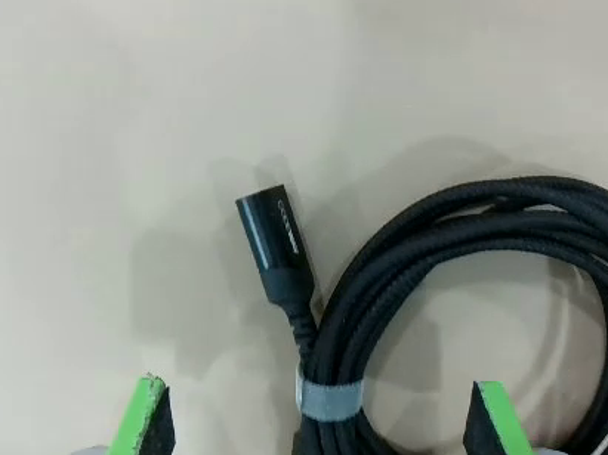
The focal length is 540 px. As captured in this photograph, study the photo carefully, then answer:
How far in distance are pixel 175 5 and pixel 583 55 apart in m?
0.12

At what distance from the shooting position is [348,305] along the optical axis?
13.8 centimetres

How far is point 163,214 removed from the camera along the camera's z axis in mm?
153

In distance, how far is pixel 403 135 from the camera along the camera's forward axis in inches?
5.75

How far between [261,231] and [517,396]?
0.324 ft

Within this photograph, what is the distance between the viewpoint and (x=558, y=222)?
0.13 m

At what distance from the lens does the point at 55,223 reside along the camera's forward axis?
15.6 centimetres

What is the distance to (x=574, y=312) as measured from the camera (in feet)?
0.50

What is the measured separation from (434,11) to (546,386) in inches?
4.80

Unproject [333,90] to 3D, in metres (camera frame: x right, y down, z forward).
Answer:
(0.008, -0.038, 0.145)

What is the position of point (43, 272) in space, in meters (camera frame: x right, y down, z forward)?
(-0.084, 0.014, 0.159)

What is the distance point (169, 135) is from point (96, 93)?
0.03 m

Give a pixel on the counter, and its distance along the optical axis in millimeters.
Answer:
[27, 138], 152 millimeters

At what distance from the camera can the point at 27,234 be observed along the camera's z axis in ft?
0.51

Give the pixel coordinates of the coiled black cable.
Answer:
(345, 315)

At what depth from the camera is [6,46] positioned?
0.482 ft
